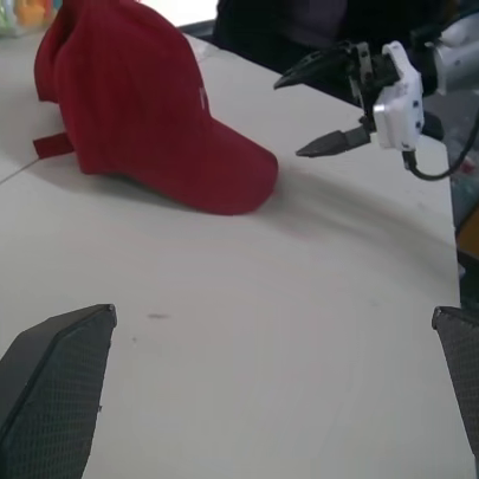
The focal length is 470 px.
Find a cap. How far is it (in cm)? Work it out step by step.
Position in the image: (121, 73)
Edge pixels: (137, 179), (182, 36)
Span in the image = √((182 - 137)² + (179 - 36)²) = 150 px
Actual span ≈ 11.6 cm
Depth = focal length × actual span / span in the image = 470 × 11.6 / 150 = 36.3 cm
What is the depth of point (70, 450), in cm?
7.6
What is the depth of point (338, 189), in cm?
50.0
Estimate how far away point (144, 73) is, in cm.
34.9
